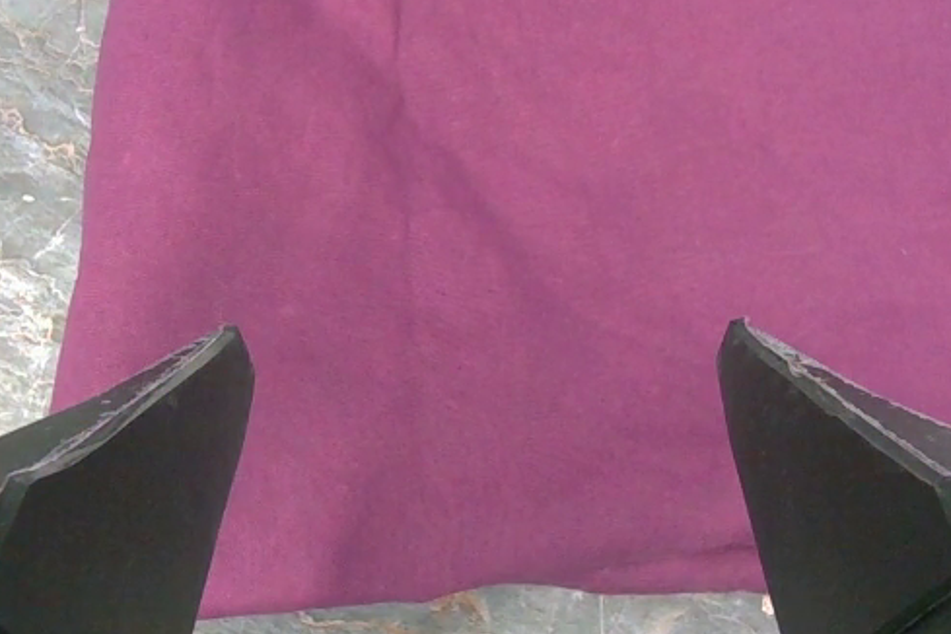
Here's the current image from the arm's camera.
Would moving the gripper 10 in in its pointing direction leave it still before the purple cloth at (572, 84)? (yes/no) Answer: no
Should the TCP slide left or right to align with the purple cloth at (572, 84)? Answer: right
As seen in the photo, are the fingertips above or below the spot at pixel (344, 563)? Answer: above
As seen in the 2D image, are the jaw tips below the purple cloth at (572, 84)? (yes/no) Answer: yes
